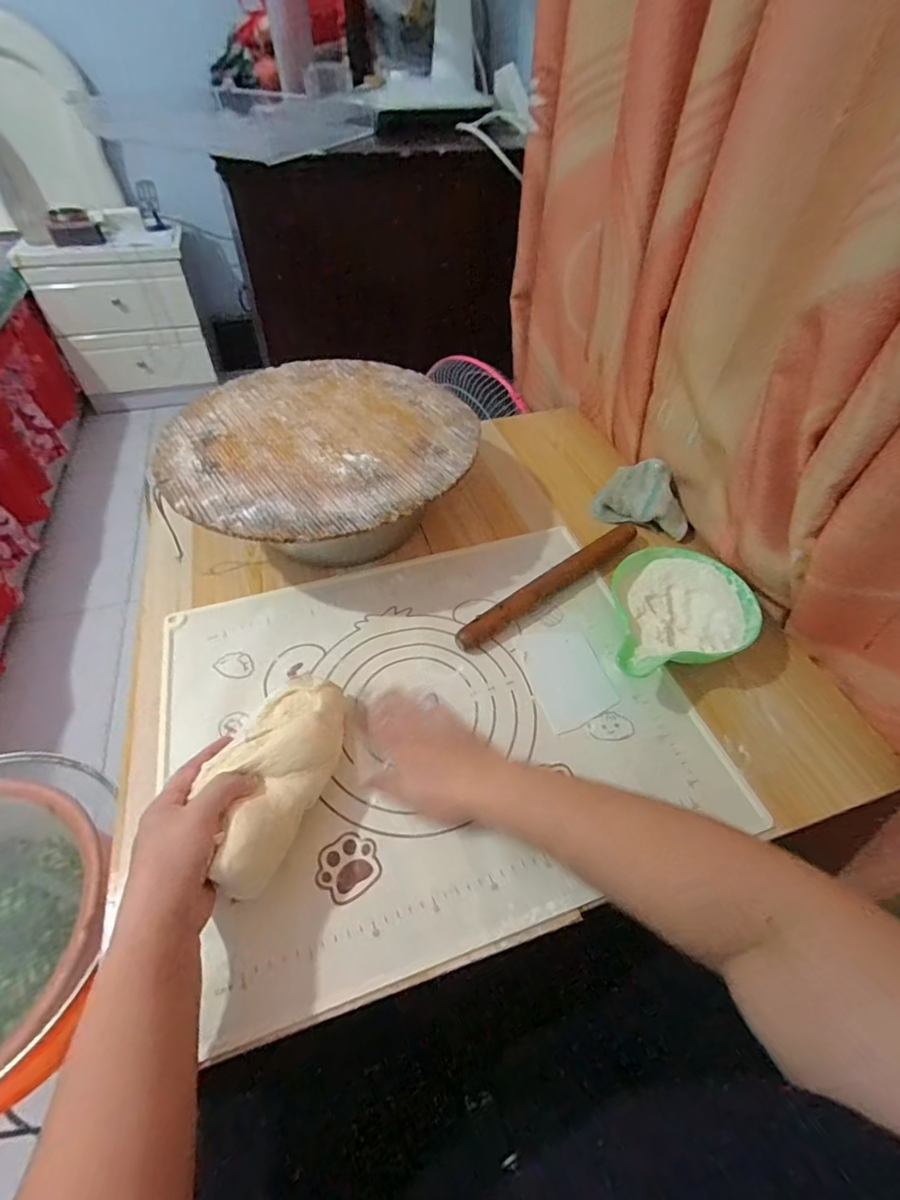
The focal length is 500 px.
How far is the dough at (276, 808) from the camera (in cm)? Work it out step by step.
Endpoints: (333, 683), (214, 887)
Actual size ≈ 19.1 cm
Size in the image = √((333 - 214)² + (887 - 683)²) = 236 px
Depth = focal length · actual size / size in the image = 500 · 19.1 / 236 = 40.5 cm
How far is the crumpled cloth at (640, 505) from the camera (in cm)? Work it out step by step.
Endpoints: (592, 512), (684, 512)
Actual size ≈ 12.6 cm
Size in the image = 684 - 592 = 92 px
Depth = focal length · actual size / size in the image = 500 · 12.6 / 92 = 68.5 cm
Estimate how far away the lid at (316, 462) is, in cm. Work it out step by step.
Endpoints: (154, 450), (478, 450)
Actual size ≈ 38.0 cm
Size in the image = 478 - 154 = 324 px
Depth = focal length · actual size / size in the image = 500 · 38.0 / 324 = 58.6 cm
